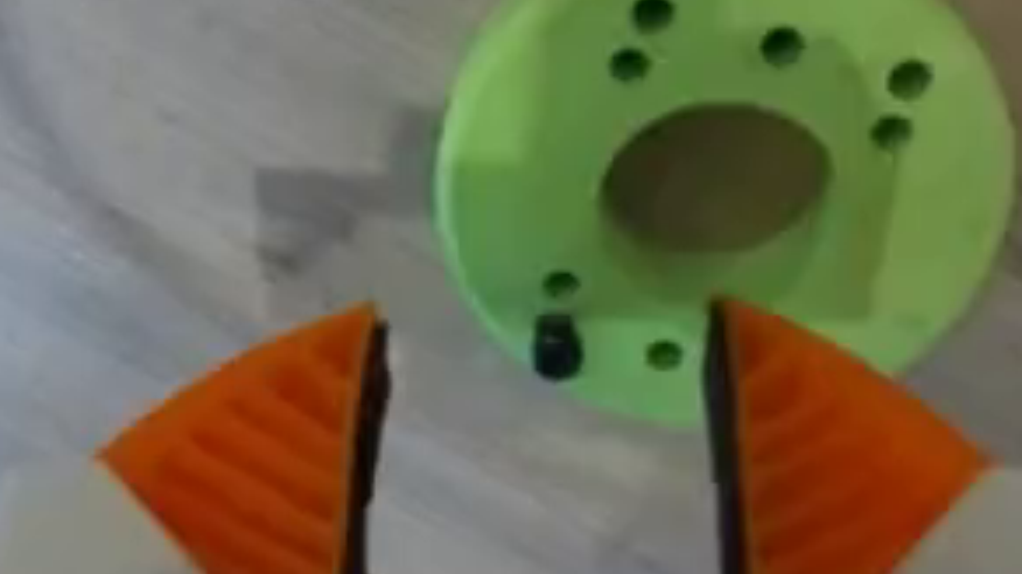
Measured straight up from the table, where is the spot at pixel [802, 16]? It's 28 mm up.
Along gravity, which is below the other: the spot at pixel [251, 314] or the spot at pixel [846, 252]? It's the spot at pixel [251, 314].
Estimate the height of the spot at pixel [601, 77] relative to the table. It's 32 mm up.
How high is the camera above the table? The camera is at 190 mm.
